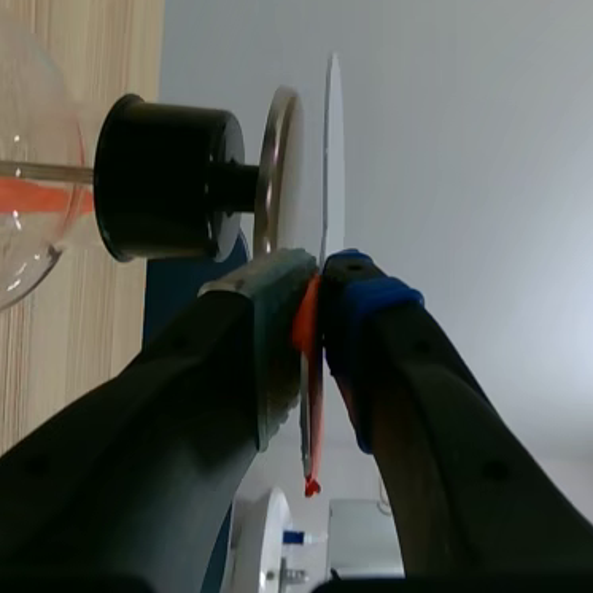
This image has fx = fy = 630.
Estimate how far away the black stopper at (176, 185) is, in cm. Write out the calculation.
Physical span: about 3.3 cm
Opposite edges: (176, 107), (176, 255)
Span in the image = 255 - 107 = 148 px
Depth = focal length * physical span / span in the image = 630 * 3.3 / 148 = 14.0 cm
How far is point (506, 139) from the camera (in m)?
1.237
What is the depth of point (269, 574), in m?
2.213
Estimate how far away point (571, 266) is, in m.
1.573
